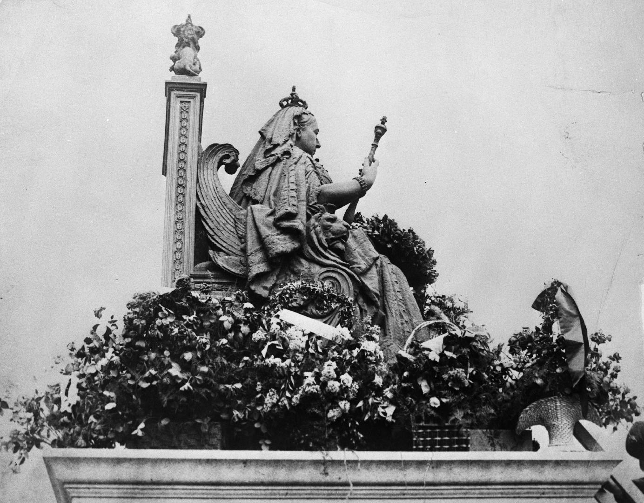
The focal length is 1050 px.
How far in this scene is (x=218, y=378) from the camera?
21.0 feet

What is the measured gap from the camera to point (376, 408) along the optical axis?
626 centimetres

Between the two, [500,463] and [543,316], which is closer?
[500,463]

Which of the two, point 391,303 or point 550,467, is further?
point 391,303

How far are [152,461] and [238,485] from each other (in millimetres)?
501

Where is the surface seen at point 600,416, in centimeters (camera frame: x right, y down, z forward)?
(174, 103, 661)

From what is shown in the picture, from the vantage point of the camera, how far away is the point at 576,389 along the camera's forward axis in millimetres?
6566

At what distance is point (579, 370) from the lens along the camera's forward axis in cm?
654

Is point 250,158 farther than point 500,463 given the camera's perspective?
Yes

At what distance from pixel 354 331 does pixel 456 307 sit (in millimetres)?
1879

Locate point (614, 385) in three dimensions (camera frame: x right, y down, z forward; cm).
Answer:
(190, 87, 684)

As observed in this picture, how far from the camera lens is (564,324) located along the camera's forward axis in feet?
22.0

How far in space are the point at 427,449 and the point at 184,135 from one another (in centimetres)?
320

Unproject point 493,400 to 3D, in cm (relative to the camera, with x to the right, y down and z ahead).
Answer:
(106, 92, 654)

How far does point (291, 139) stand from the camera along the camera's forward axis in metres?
8.23

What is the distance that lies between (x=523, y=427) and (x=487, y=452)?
1.20 ft

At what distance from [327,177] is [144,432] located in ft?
8.92

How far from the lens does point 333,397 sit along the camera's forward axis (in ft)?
20.4

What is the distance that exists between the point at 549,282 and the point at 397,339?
1126mm

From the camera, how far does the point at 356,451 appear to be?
6098 mm

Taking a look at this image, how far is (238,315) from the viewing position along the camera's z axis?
674 cm
